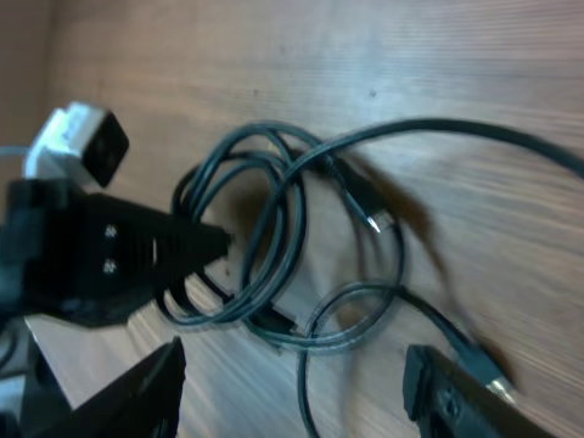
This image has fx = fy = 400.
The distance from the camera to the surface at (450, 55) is 190 mm.
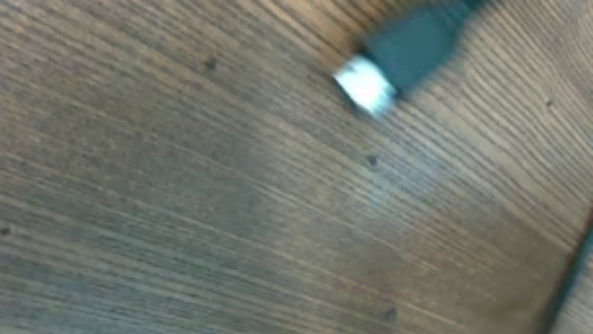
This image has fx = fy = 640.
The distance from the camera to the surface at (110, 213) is 144 mm.
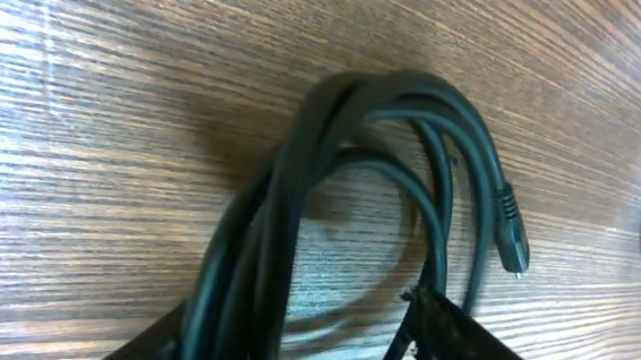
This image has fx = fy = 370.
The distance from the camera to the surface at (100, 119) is 73 mm.
